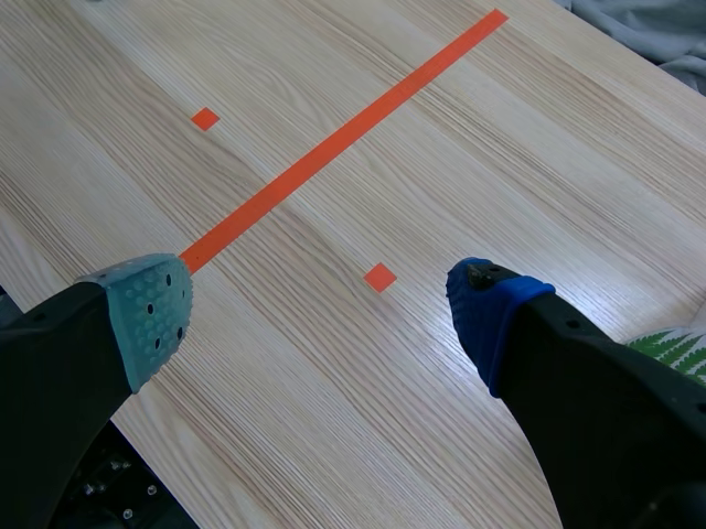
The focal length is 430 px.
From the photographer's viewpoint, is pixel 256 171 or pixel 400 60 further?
pixel 400 60

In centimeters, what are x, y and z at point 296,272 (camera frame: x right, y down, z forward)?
(-5.0, 0.8, 34.3)

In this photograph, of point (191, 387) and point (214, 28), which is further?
point (214, 28)

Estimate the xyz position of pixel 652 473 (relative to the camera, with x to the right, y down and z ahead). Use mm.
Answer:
(44, 32, 64)

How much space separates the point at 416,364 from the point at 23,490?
10.73 inches

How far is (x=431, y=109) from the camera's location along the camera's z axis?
416mm

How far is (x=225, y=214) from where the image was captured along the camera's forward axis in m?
0.358

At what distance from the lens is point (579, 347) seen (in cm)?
7.9

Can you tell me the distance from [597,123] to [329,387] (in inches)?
14.27

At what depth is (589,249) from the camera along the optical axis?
1.216 ft

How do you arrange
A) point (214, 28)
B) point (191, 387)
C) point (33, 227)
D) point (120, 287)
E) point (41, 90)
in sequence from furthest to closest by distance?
point (214, 28) → point (41, 90) → point (33, 227) → point (191, 387) → point (120, 287)

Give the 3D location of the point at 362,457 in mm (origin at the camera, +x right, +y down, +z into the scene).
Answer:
(2, 134, 295)

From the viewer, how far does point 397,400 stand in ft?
1.021

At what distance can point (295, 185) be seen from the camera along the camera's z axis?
373 mm

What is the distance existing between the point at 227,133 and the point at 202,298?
0.155 metres

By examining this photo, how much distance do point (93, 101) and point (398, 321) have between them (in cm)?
34.1

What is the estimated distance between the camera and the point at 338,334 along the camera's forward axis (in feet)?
1.071

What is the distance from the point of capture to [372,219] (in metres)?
0.366

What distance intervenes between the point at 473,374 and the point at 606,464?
0.846ft

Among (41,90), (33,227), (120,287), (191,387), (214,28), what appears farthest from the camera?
(214,28)

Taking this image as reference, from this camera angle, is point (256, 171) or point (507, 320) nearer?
point (507, 320)

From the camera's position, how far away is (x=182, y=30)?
0.432 m

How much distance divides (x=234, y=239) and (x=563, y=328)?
0.301 m
